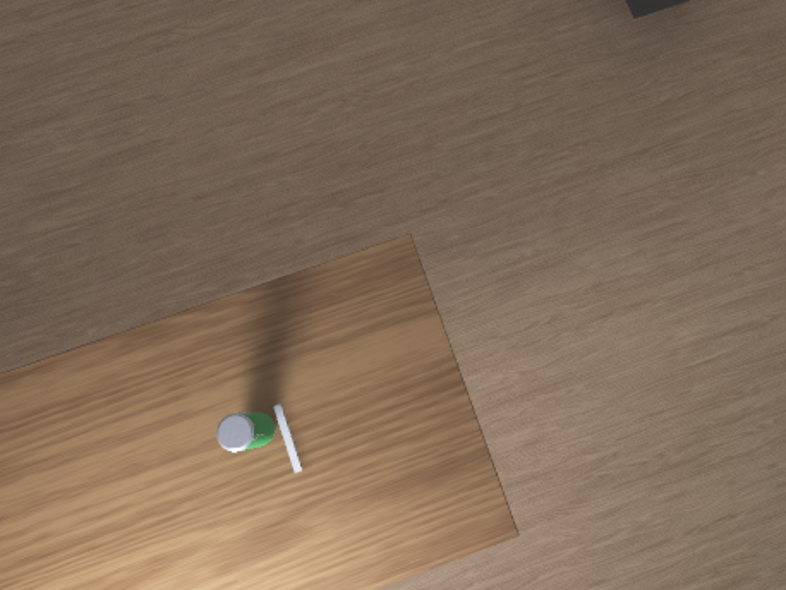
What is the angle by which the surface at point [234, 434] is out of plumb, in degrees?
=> 90
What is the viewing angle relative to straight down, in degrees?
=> 10
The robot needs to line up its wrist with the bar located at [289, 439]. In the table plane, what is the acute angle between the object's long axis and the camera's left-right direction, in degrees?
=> 70
